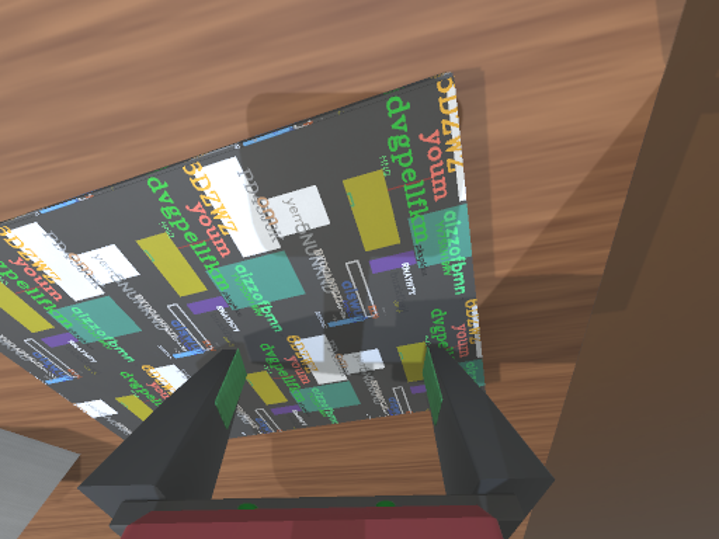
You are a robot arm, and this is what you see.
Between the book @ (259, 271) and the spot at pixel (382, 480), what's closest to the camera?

the book @ (259, 271)

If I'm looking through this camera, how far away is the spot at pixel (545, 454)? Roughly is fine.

approximately 0.21 meters

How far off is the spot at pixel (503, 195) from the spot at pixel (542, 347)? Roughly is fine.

approximately 0.09 meters

